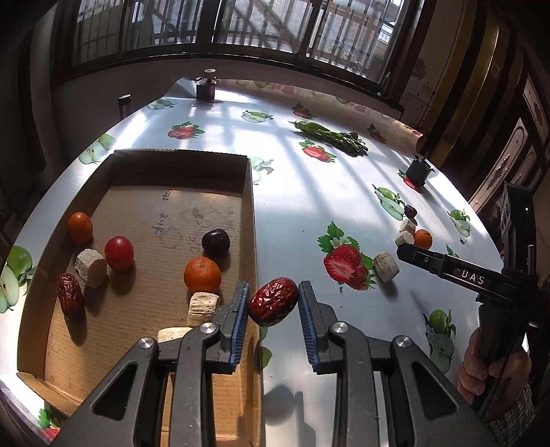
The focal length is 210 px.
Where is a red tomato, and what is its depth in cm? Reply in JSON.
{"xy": [119, 249], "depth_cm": 14.6}
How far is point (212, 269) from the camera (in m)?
0.159
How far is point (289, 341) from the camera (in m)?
0.160
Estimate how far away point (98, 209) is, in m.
0.193
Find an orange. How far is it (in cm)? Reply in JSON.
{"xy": [201, 273], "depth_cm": 15.2}
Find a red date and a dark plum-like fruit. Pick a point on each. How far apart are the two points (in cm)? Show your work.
Red date: pixel (274, 300), depth ≈ 10.8 cm
Dark plum-like fruit: pixel (216, 242), depth ≈ 18.5 cm
Gap across the image ≈ 5.8 cm
Depth gap = 18.5 - 10.8 = 7.7 cm
Distance = √(gap across the image² + depth gap²) = √(5.8² + 7.7²) = 9.6 cm
